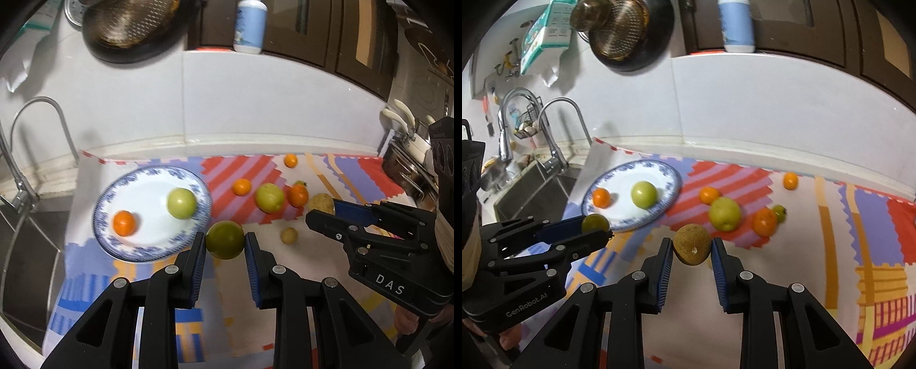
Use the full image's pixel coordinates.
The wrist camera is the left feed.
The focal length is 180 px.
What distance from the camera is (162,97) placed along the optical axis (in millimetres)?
294

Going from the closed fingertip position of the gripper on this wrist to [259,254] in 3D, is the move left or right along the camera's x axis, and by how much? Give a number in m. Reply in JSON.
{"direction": "right", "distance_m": 0.020}

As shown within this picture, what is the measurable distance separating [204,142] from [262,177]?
0.15m

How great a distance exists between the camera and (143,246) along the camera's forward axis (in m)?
0.23

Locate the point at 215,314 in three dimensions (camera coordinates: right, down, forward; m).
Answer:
(-0.011, 0.148, 0.174)

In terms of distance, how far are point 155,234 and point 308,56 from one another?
536 millimetres

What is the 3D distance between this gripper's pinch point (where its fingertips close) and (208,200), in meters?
0.17

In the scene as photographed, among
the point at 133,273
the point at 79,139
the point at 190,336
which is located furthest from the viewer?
the point at 79,139

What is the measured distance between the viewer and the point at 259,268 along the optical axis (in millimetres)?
80

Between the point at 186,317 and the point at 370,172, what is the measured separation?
0.65m

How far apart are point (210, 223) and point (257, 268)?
199 millimetres

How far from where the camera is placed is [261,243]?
25.4 cm

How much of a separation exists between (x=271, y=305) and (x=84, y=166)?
14.46 inches

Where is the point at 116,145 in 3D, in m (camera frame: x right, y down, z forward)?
(-0.254, -0.112, 0.339)

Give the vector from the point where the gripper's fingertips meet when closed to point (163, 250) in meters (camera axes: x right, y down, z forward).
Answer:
(-0.085, 0.044, 0.092)

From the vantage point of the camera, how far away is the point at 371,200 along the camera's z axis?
0.34 metres

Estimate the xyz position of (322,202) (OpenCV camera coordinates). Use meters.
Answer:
(0.096, 0.009, 0.154)

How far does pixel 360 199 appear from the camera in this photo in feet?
1.12

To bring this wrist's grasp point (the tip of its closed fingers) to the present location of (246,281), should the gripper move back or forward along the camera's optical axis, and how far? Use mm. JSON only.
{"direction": "forward", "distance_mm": 78}

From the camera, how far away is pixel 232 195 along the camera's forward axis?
0.33 meters

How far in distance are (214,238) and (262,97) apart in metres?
0.33

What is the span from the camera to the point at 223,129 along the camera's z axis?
372mm

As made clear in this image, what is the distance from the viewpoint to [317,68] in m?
0.33

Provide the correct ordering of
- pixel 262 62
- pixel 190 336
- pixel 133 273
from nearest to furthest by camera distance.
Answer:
pixel 190 336 < pixel 133 273 < pixel 262 62

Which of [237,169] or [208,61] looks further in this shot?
[237,169]

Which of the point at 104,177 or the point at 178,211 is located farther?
the point at 104,177
